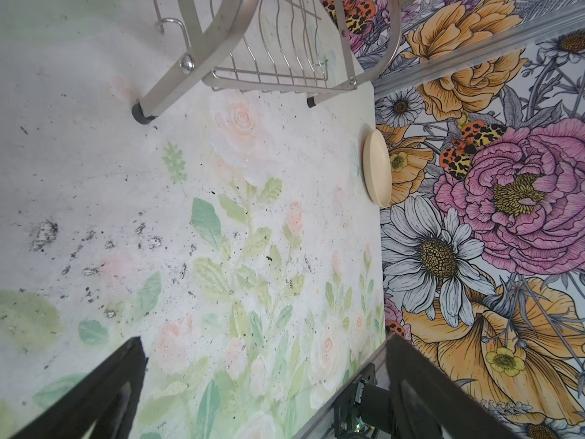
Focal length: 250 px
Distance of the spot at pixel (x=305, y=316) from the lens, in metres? 0.383
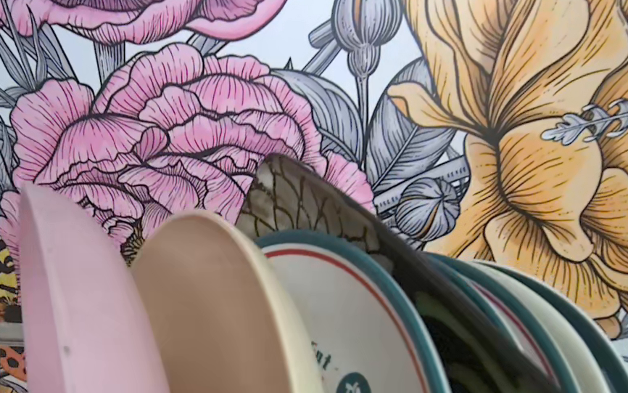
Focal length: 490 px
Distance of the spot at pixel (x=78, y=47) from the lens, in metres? 0.360
